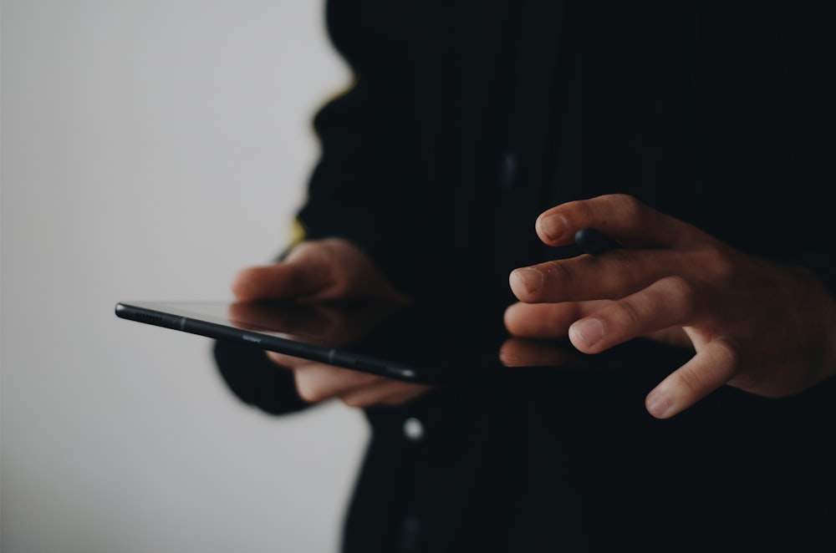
Depth estimate for the spot at column 308, row 263, please.
Roughly 55.7cm.
Answer this for the image: the black tablet closer to the camera than the spot at column 792, row 2? True or false?
True.
How far from the camera would you say the spot at column 593, row 340 is?
Roughly 35.5cm.
Find the real distance, not the image one, between the spot at column 308, row 263 and the black tablet at column 395, row 339.
Roughly 18.1cm.
Are the camera and the spot at column 818, row 303 separated by more than 20cm? True or false?
True.
How much distance lies between the spot at column 792, row 2 and the spot at column 818, row 303, point to point?
Roughly 19.2cm.
